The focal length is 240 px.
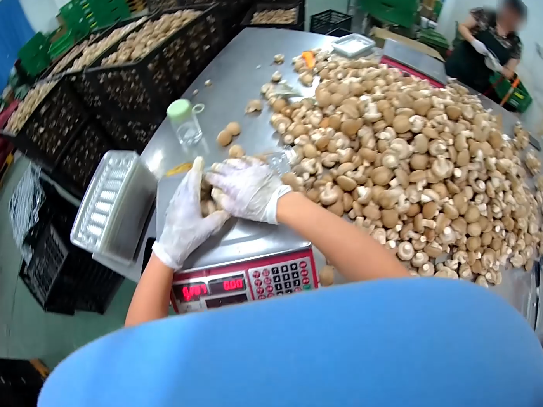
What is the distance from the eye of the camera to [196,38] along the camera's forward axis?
0.790 metres

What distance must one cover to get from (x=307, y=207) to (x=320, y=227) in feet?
0.114

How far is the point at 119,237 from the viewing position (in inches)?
17.86

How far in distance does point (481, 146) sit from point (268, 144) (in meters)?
0.563

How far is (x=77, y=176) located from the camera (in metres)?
0.952

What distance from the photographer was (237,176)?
38.9 centimetres

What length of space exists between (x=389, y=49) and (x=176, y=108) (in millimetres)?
893

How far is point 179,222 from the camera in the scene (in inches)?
14.58

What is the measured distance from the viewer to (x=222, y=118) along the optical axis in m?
0.719

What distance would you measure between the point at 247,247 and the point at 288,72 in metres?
0.706

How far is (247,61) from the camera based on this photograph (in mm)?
838

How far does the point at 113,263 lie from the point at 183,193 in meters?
0.328

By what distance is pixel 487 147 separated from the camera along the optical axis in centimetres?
37.1

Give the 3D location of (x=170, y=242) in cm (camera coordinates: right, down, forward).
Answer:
(-16.2, 6.1, 35.3)

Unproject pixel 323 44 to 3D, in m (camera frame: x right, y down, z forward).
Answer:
(0.229, -0.716, 0.882)

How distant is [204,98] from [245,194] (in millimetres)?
577

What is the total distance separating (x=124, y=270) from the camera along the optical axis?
1.677ft

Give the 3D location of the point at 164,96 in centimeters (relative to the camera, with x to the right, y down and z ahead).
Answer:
(-41.3, -41.5, 79.2)
